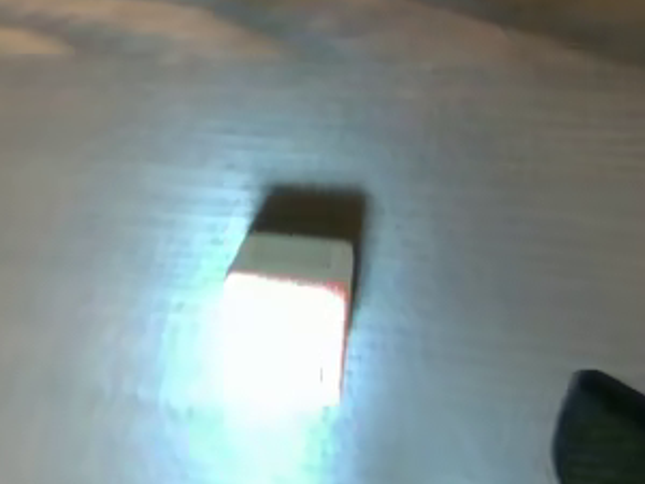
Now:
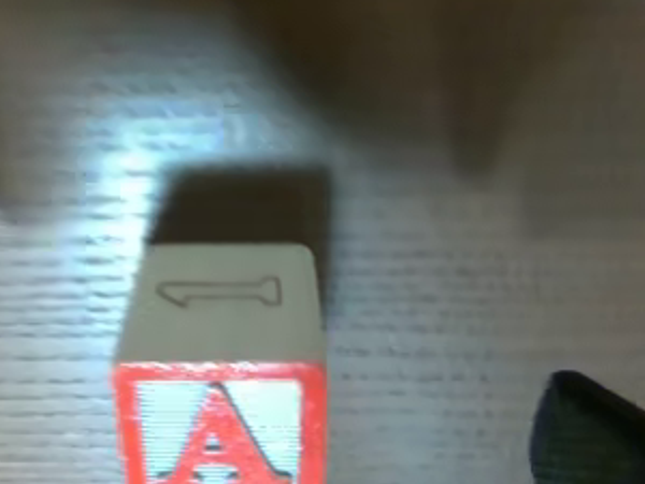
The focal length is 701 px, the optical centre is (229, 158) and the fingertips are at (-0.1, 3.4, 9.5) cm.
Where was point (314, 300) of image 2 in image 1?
[350, 280]
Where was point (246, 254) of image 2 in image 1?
[310, 244]
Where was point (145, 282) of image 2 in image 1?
[243, 257]
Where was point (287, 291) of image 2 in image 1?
[331, 259]
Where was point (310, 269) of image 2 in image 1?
[350, 260]
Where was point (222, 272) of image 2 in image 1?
[293, 255]
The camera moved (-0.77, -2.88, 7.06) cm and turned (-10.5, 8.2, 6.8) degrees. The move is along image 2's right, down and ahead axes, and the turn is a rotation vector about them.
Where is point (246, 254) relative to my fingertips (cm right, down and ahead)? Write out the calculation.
In image 1: (310, 244)
Lens distortion: small
With the camera's turn undone = (310, 244) rotated by (10.5, -8.2, -6.8) degrees = (211, 111)
Shift in y = 111 − 254 = -143 px
Pixels from centre = 111 − 158 = -47 px
Depth = (focal length × move down − pixels from centre × move ahead) ÷ shift = (701 × (-2.88) − (-47) × 7.06) ÷ (-143) = (-2018.88 − (-331.82)) ÷ (-143) = -1687.06 ÷ (-143) = 11.8 cm
Right of the camera = (x − centre x) × depth ÷ focal length = (246 − 229) × 11.8 ÷ 701 = 0.3 cm
Down from the camera = (y − centre y) × depth ÷ focal length = (254 − 158) × 11.8 ÷ 701 = 1.6 cm
From the fingertips = (right, down, depth) − fingertips = (0.3, 1.6, 11.8) − (-0.1, 3.4, 9.5) = (0.4, -1.8, 2.3) cm
Between the fingers? no
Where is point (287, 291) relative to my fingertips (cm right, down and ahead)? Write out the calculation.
In image 1: (331, 259)
Lens distortion: small
With the camera's turn undone = (331, 259) rotated by (10.5, -8.2, -6.8) degrees = (233, 123)
Shift in y = 123 − 291 = -168 px
Pixels from centre = 123 − 158 = -35 px
Depth = (focal length × move down − pixels from centre × move ahead) ÷ shift = (701 × (-2.88) − (-35) × 7.06) ÷ (-168) = (-2018.88 − (-247.1)) ÷ (-168) = -1771.78 ÷ (-168) = 10.5 cm
Right of the camera = (x − centre x) × depth ÷ focal length = (287 − 229) × 10.5 ÷ 701 = 0.9 cm
Down from the camera = (y − centre y) × depth ÷ focal length = (291 − 158) × 10.5 ÷ 701 = 2.0 cm
From the fingertips = (right, down, depth) − fingertips = (0.9, 2.0, 10.5) − (-0.1, 3.4, 9.5) = (1.0, -1.4, 1.0) cm
Between the fingers? maybe
